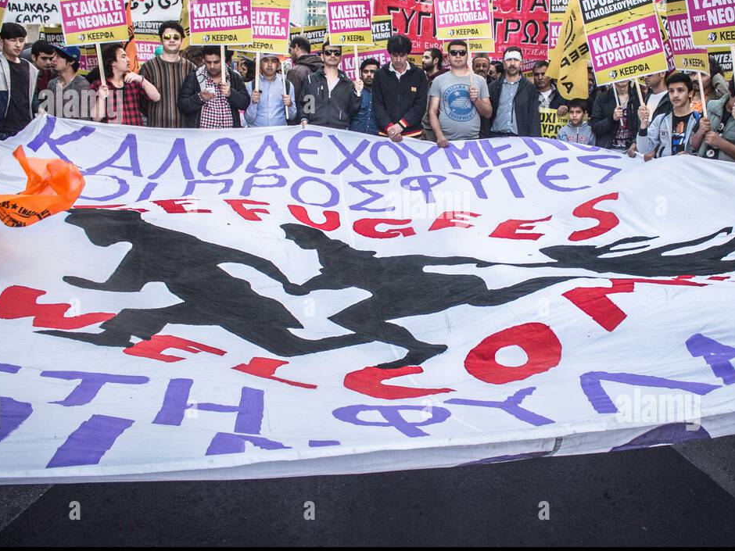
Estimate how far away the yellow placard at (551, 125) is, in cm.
949.2
